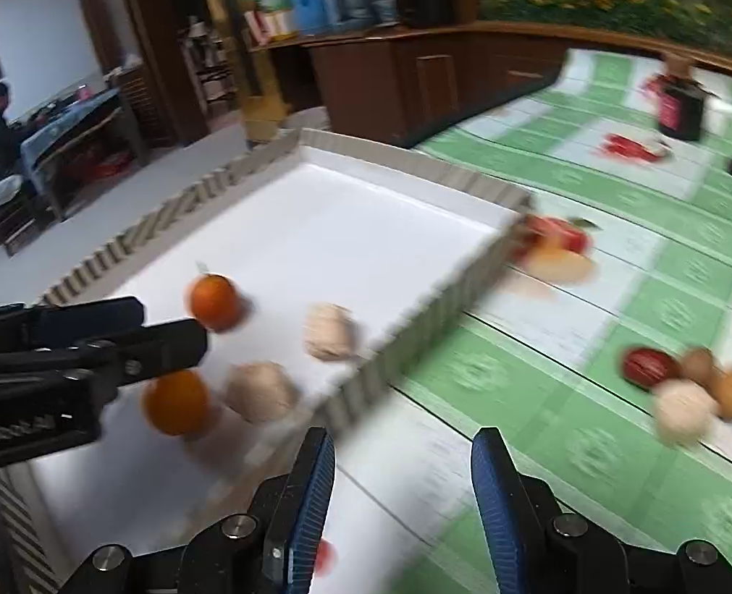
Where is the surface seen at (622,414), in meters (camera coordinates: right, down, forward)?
(0.115, 0.051, 0.172)

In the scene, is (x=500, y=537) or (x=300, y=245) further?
(x=300, y=245)

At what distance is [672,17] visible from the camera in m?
0.819

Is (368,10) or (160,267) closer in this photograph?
(160,267)

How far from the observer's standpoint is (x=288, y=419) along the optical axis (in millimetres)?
200

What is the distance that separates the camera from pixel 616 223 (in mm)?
274

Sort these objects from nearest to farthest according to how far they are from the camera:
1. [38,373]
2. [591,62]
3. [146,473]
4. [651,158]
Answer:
1. [38,373]
2. [146,473]
3. [651,158]
4. [591,62]

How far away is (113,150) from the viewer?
337.3 centimetres

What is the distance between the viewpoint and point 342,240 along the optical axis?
0.987 feet

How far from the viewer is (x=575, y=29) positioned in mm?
993

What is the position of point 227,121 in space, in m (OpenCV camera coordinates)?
(-1.251, -1.582, 3.671)

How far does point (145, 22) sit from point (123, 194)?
1.413m

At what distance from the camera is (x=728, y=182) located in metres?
0.294

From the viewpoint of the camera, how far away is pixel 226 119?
12.208 ft

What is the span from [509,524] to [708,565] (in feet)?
0.136

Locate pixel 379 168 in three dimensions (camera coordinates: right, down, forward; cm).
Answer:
(0.9, -10.0, 33.7)

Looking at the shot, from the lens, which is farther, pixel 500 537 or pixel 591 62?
pixel 591 62

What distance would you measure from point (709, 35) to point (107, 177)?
163.21 inches

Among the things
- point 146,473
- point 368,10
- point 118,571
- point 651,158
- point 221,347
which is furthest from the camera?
point 368,10

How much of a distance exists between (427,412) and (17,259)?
3.776m

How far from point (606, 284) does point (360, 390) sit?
0.157m

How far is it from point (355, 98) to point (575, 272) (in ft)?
4.897

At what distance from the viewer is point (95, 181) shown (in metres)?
3.358
